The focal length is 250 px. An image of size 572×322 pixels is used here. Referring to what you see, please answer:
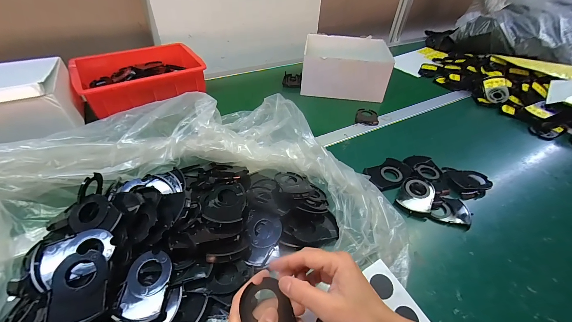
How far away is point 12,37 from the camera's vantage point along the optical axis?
114.7 centimetres

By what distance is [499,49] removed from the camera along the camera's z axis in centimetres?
91.0

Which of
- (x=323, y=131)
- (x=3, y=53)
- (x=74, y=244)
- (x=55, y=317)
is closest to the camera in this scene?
(x=55, y=317)

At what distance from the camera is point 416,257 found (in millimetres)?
374

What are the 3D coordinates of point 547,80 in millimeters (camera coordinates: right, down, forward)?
(740, -227, 703)

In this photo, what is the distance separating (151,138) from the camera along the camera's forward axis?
0.435 m

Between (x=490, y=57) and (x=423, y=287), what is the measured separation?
813 mm

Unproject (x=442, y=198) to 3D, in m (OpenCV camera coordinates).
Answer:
(0.288, 0.070, 0.457)

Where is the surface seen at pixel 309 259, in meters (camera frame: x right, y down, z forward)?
(0.025, 0.107, 0.268)

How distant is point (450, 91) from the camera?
0.792 meters

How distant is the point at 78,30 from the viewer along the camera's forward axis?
1.232 meters

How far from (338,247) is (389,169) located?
0.222 meters

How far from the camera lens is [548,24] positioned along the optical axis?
865 mm

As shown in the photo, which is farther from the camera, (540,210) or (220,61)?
(220,61)

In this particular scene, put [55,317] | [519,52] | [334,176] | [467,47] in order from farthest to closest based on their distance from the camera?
[467,47] > [519,52] > [334,176] > [55,317]

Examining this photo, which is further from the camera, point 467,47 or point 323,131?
point 467,47

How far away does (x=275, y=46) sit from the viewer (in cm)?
118.9

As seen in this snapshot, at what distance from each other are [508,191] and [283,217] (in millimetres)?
442

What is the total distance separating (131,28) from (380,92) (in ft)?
4.389

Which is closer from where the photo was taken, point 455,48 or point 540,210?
point 540,210

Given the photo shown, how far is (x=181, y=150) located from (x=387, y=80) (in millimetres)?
546

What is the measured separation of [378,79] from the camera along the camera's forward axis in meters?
0.664

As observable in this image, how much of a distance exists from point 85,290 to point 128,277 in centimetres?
4.2
